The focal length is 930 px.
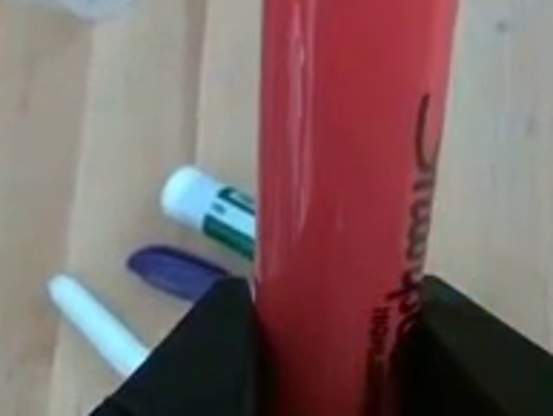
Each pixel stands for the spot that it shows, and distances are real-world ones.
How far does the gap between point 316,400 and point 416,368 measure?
10 millimetres

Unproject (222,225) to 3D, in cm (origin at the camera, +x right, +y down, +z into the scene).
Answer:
(-1.8, 0.5, 29.9)

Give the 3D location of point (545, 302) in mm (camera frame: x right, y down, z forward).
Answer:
(79, 28, 278)

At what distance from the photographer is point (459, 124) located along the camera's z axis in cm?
30.2

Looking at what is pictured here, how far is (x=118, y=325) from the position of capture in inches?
12.21

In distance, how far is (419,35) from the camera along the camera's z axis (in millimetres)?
76

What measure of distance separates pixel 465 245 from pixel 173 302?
0.097m

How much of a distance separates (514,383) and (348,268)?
0.018 m

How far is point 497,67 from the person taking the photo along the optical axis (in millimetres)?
303

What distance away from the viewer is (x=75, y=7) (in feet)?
1.141

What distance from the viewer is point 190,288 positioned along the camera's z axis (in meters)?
0.303

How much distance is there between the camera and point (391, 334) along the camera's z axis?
0.091m

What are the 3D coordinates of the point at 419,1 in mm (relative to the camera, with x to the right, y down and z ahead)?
(11, -16, 74)

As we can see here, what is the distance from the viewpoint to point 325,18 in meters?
0.075

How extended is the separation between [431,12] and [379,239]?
0.021 metres

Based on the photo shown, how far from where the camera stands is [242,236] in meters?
0.297
